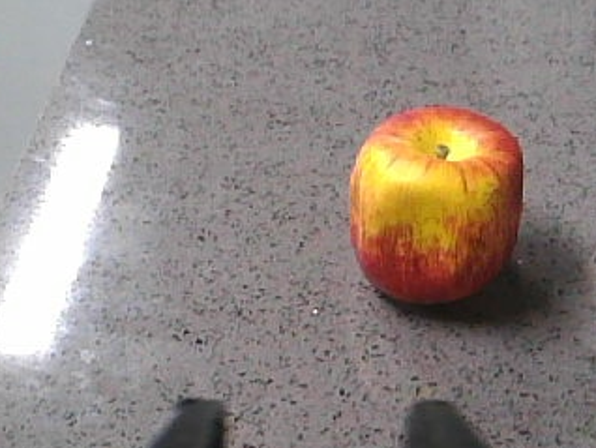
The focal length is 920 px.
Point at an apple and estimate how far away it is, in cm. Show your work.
Location: (439, 171)
Edge pixels: (436, 105), (436, 302)
Apparent size = 302 - 105 = 197 px
Physical size ≈ 7.8 cm
Distance = focal length × physical size / apparent size = 920 × 7.8 / 197 = 36.4 cm
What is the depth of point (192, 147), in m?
0.458
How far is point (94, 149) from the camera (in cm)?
45.8
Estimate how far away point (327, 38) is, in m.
0.533
